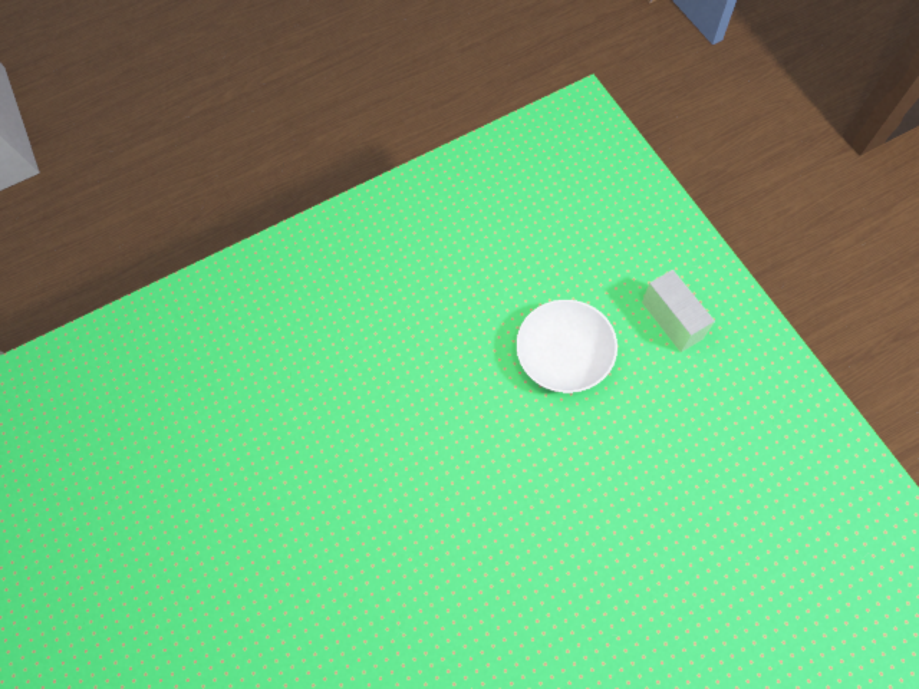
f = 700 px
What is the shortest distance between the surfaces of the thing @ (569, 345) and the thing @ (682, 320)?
72 mm
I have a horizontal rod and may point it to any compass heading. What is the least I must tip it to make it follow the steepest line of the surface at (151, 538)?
0°
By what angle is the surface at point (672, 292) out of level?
0°
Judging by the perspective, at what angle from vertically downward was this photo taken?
22°
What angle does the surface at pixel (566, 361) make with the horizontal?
0°
